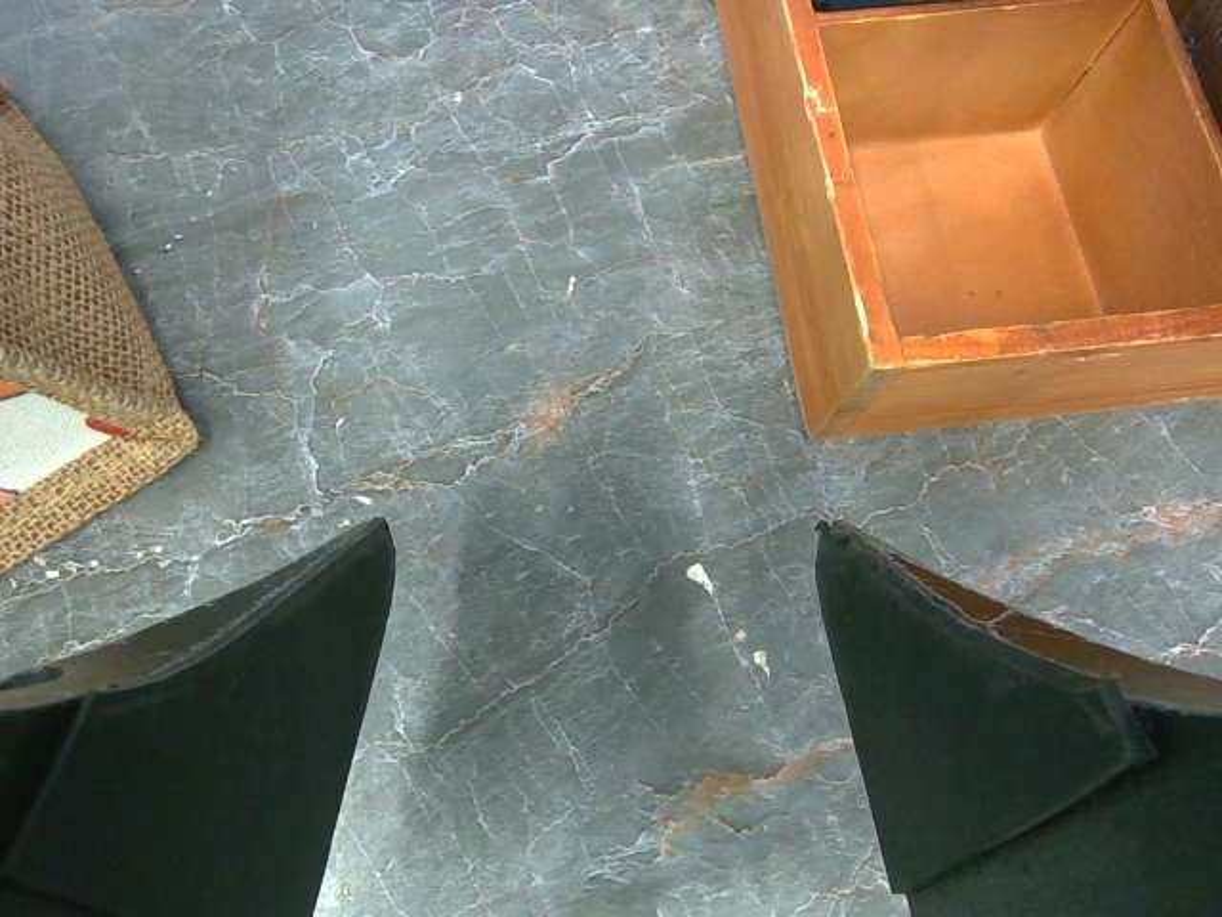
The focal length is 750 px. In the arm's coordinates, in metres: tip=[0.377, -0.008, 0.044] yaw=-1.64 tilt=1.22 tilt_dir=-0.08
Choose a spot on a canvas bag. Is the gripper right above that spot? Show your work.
Canvas bag: at (79, 354)
Where the gripper would land: (599, 575)
Gap right in the picture ≈ -0.111 m
Gap up in the picture ≈ 0.039 m
Picture right, in the arm's axes = (cos(yaw), sin(yaw)) = (cos(-1.64), sin(-1.64)) = (-0.069, -0.998)
Picture up, in the arm's axes = (-sin(yaw), cos(yaw)) = (0.998, -0.069)
Move = gap right * picture right + gap up * picture up = -0.111 * (-0.069, -0.998) + 0.039 * (0.998, -0.069) = (0.047, 0.108) m
Goal = tip + move = (0.377, -0.008) + (0.047, 0.108) = (0.424, 0.100) m
Length of the move = sqrt(0.047^2 + 0.108^2) = 0.118 m
Lined up (within 0.02 m)? 0.118 >= 0.02, so no
